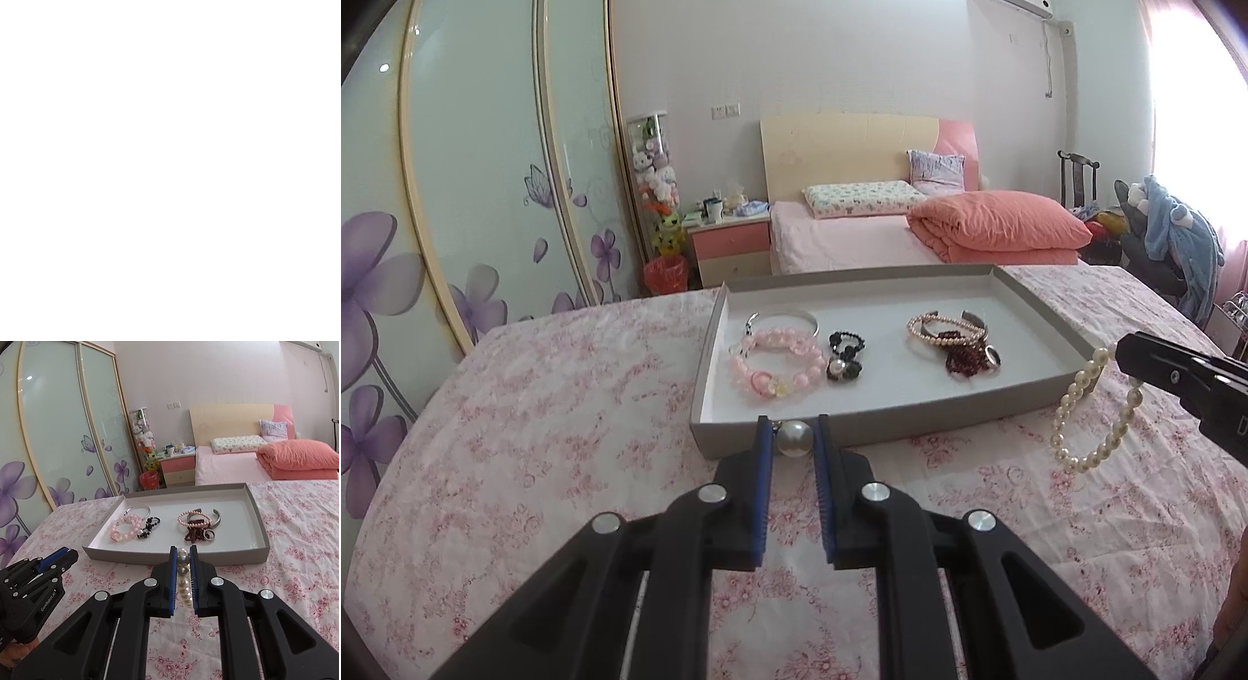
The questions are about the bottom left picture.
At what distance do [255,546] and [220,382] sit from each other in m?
2.244

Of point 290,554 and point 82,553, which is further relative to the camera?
point 82,553

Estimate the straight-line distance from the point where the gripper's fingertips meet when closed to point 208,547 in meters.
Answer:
0.138

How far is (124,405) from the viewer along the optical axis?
1.897m

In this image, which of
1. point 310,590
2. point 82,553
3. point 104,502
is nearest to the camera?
point 310,590

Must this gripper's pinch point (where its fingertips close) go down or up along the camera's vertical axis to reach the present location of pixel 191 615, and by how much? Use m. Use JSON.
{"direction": "down", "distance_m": 0.094}

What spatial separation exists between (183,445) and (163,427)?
404 mm

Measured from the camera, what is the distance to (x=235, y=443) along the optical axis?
160.1 centimetres

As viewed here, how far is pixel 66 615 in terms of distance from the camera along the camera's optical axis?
0.600ft

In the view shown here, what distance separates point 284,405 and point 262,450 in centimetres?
128.1

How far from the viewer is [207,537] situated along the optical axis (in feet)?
0.885

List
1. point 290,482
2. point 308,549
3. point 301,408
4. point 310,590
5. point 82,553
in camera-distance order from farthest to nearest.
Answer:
point 301,408 → point 290,482 → point 82,553 → point 308,549 → point 310,590

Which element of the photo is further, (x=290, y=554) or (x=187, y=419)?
(x=187, y=419)

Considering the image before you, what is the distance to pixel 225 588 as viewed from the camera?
69 mm

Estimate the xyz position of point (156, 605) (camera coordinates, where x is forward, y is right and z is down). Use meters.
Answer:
(0.066, -0.007, 0.044)

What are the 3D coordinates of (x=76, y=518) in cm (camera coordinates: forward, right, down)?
(47.0, -30.9, 2.6)

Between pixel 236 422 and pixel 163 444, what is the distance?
106.2 centimetres

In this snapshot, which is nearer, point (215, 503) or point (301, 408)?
point (215, 503)

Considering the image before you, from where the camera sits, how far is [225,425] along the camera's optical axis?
5.924 feet

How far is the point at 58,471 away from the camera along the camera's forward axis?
3.266 feet

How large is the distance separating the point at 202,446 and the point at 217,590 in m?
2.195

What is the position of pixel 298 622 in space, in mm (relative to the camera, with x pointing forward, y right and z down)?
(38, 52, 47)

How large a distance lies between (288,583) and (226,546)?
119 mm

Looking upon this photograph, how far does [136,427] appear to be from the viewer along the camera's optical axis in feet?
6.256

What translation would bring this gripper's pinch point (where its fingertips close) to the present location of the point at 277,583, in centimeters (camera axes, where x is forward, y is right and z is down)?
(3.6, 12.9, 6.3)

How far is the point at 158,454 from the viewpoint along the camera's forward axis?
6.621ft

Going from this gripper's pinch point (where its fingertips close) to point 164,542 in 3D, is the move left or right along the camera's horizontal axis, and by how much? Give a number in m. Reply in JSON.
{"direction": "left", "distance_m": 0.022}
